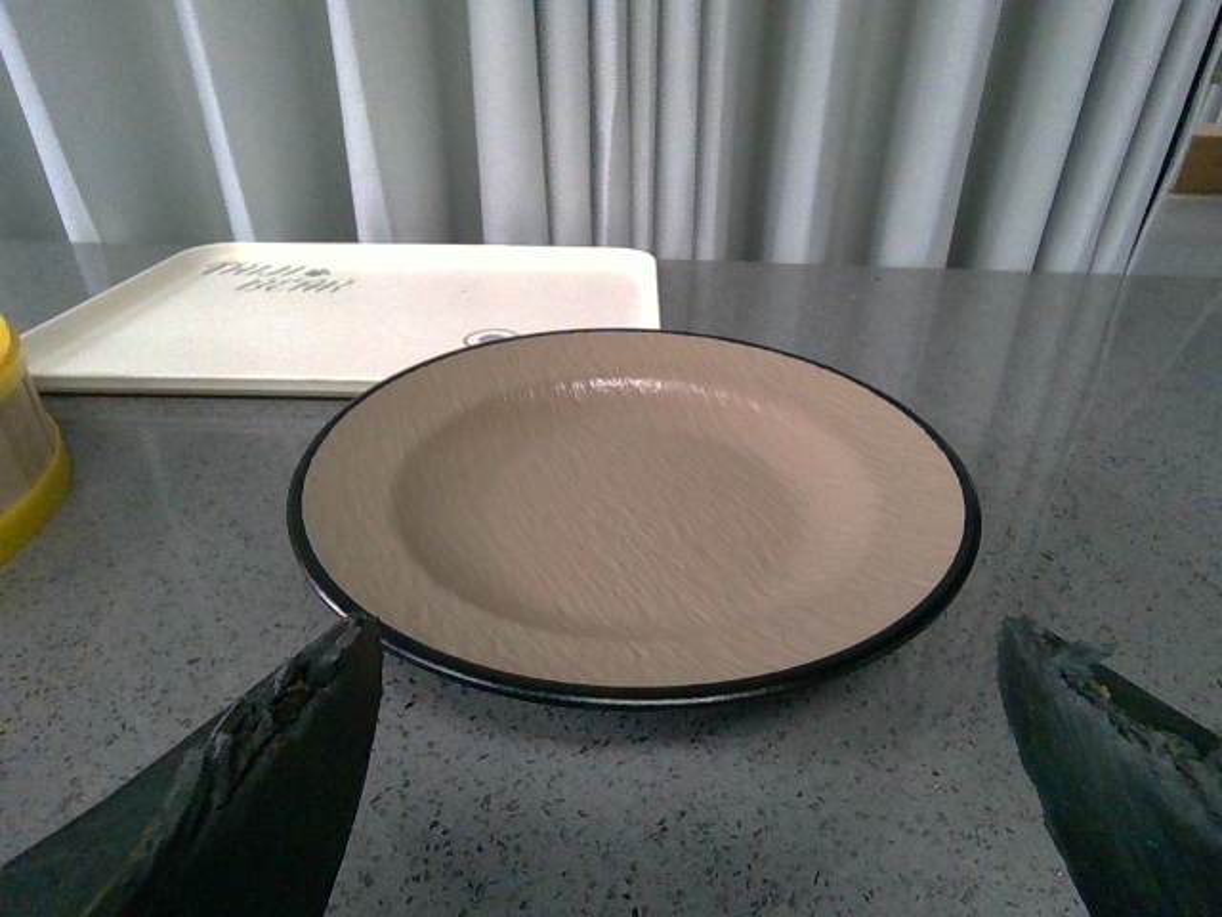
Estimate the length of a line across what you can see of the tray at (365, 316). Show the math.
Physical span ≈ 38.6 cm
Edge pixels: (46, 320), (659, 320)
Span in the image = 659 − 46 = 613 px
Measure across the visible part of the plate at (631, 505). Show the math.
Physical span ≈ 20.6 cm
Edge pixels: (289, 518), (980, 518)
Span in the image = 980 − 289 = 691 px
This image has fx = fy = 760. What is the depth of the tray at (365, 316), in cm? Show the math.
Depth = focal length × physical span ÷ span in the image = 760 × 38.6 ÷ 613 = 47.9 cm
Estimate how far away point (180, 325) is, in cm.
50.2
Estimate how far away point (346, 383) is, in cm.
40.4
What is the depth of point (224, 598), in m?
0.270
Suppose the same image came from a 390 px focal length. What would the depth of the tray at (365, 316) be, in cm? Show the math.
Depth = focal length × physical span ÷ span in the image = 390 × 38.6 ÷ 613 = 24.6 cm
